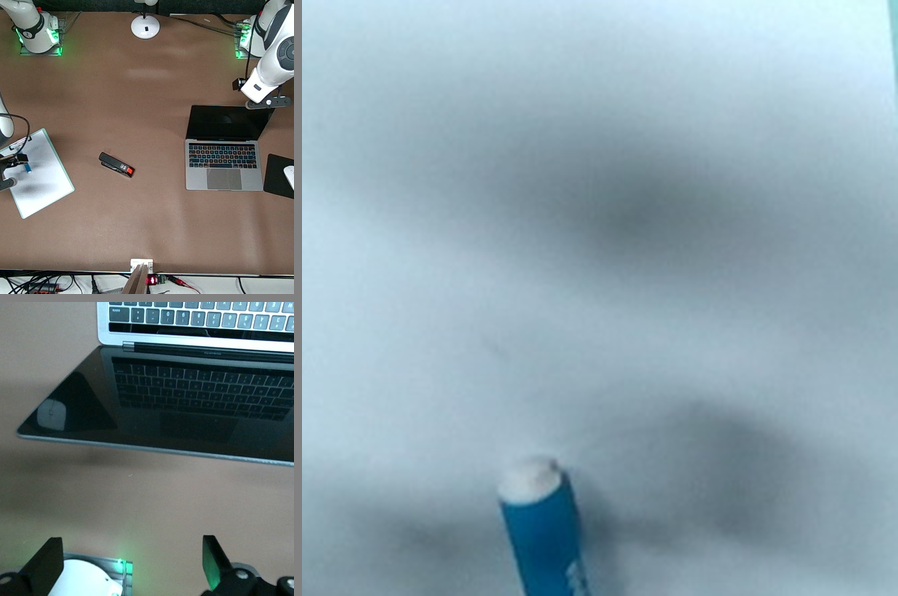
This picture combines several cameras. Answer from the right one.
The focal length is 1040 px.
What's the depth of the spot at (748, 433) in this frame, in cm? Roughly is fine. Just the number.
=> 24
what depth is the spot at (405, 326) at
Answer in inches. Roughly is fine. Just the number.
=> 9
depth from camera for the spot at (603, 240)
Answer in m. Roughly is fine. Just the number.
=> 0.23
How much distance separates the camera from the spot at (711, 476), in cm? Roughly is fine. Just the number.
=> 25
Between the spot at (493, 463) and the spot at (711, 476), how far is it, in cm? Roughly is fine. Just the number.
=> 5
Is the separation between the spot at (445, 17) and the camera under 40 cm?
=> yes
